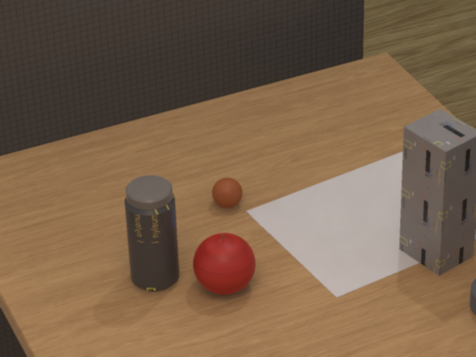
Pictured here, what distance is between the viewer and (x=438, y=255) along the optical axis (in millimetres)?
2122

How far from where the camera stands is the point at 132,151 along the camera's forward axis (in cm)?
240.0

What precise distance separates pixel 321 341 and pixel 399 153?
43.2 centimetres

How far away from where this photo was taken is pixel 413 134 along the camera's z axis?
6.775ft

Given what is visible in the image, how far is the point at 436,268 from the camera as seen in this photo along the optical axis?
2136mm

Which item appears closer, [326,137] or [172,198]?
[172,198]

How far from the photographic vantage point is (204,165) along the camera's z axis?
2365 millimetres

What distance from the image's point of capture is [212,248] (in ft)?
6.84

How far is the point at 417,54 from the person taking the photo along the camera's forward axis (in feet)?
13.73

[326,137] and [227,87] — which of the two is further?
[227,87]

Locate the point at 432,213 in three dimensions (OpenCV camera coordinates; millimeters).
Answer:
(251, 45, 2096)

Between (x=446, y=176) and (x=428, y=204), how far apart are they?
6.1 centimetres

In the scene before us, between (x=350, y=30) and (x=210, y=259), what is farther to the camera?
(x=350, y=30)

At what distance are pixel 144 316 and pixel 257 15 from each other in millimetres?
682

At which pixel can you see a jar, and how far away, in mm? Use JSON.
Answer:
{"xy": [152, 233], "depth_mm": 2068}

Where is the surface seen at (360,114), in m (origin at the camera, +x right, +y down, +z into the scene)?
(0.186, -0.097, 2.464)

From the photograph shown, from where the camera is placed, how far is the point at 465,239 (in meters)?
2.14

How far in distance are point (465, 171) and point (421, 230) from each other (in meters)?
0.11

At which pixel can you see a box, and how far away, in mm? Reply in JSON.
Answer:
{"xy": [438, 192], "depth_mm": 2069}
